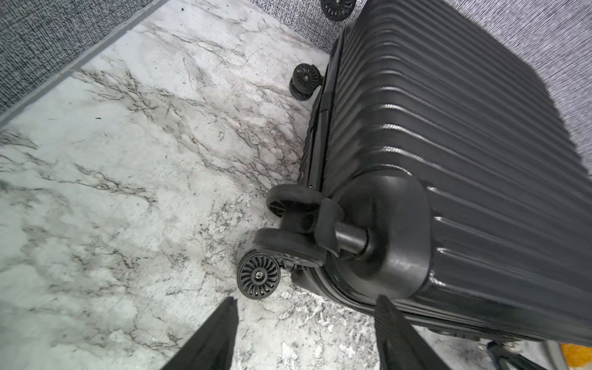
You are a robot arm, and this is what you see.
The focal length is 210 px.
tool tip to the wheel at column 257, row 273, distance please Answer: 18.0 cm
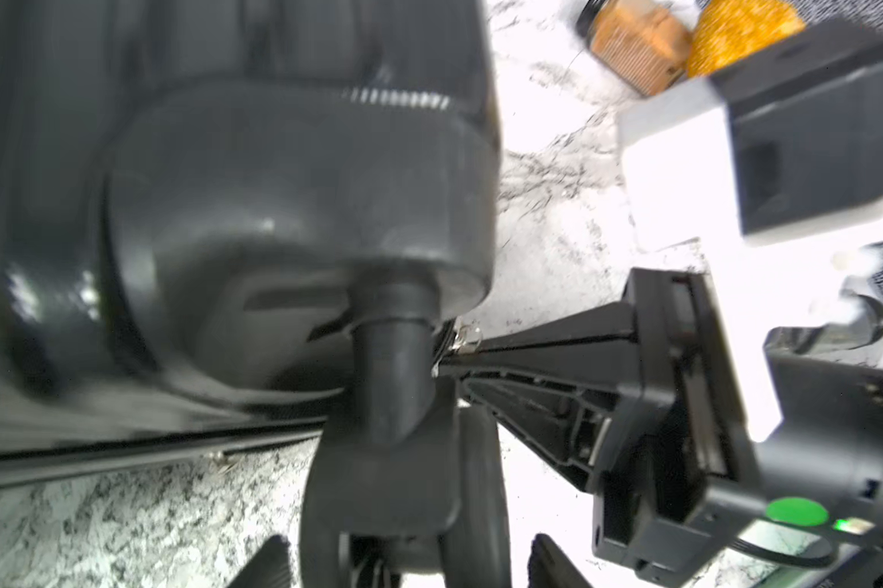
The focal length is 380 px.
tool tip to the wheel at column 350, row 582, distance please Answer: 2.3 cm
